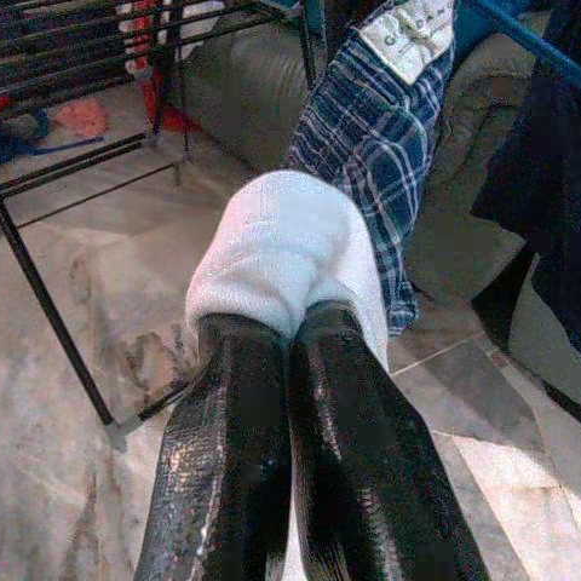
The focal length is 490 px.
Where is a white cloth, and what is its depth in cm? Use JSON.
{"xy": [291, 248], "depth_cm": 9.4}
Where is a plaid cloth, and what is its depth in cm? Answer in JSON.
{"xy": [363, 136], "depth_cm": 27.3}
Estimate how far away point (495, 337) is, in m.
0.934
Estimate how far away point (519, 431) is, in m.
0.813
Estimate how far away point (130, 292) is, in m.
1.002
